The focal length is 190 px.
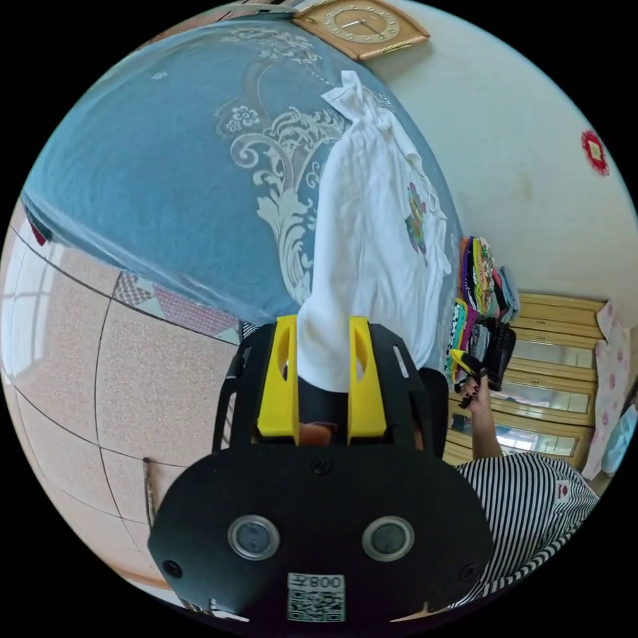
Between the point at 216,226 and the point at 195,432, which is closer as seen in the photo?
the point at 216,226

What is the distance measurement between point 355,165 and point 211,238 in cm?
38.2

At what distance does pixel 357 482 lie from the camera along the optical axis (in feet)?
0.140

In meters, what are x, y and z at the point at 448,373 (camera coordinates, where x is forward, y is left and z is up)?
(0.985, -0.787, -0.309)

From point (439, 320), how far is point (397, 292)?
573mm

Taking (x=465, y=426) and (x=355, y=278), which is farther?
(x=465, y=426)

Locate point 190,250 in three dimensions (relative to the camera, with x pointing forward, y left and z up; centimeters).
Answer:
(18.4, 15.9, 8.9)

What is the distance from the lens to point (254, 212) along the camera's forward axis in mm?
224

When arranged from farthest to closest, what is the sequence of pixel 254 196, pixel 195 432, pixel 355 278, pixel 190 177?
pixel 195 432 → pixel 355 278 → pixel 254 196 → pixel 190 177

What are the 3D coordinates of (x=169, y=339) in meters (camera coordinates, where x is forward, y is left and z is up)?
(0.701, 0.711, -0.074)

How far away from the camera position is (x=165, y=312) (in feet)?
2.215

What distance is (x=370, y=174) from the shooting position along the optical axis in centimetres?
38.9

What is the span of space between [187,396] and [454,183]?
2.178 m

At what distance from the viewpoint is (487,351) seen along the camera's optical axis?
1.195 m

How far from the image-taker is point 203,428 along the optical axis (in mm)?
838

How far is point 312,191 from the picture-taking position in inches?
11.18

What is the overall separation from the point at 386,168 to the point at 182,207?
1.892 feet

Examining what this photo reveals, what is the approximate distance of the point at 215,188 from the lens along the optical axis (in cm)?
18.1

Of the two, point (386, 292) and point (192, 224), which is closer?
point (192, 224)

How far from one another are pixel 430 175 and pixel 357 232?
0.906m

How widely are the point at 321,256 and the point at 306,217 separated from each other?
7.2 centimetres

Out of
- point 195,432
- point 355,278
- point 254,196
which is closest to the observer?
point 254,196

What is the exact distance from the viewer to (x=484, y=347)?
1.226 meters
